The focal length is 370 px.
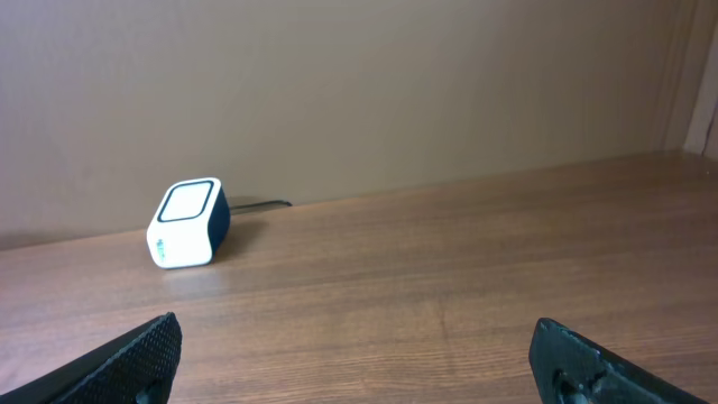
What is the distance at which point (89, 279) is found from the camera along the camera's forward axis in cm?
52.1

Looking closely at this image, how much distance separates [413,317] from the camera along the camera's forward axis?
13.97 inches

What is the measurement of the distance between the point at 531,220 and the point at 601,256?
0.326 ft

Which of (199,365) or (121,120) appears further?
(121,120)

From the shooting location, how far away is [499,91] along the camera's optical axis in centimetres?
56.8

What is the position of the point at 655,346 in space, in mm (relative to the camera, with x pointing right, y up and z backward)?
(238, -115, -285)

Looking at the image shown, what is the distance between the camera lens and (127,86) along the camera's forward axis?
557mm

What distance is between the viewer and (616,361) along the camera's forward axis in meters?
0.068

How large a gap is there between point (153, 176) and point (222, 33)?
0.271 metres

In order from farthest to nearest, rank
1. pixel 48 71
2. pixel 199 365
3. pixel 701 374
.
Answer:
pixel 48 71, pixel 199 365, pixel 701 374

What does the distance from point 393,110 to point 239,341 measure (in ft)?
1.306

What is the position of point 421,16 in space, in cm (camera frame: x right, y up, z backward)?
(9.4, 26.5, -52.1)

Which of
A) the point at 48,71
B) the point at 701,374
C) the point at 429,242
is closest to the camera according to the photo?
the point at 701,374

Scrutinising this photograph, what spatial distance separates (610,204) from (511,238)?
0.158 m

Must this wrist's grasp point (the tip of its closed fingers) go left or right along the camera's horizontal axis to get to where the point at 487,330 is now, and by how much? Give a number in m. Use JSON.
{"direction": "right", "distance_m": 0.118}

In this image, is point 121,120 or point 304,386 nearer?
point 304,386

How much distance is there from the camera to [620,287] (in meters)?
0.346

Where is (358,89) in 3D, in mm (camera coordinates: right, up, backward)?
(4, 173, -564)

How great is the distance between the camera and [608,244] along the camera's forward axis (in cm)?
40.9

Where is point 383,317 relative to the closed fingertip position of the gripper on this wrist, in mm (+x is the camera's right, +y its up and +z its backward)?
(27, -81, -267)

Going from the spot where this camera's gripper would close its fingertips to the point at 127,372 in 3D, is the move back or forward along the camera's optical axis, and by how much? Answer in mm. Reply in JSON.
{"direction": "back", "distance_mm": 21}

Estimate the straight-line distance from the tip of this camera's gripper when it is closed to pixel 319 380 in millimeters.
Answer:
242

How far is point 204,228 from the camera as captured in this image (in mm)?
489

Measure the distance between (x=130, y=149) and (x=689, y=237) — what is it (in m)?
0.779

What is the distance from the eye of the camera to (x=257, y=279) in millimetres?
455

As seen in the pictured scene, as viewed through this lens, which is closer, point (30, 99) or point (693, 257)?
point (693, 257)

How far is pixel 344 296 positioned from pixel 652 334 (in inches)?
10.82
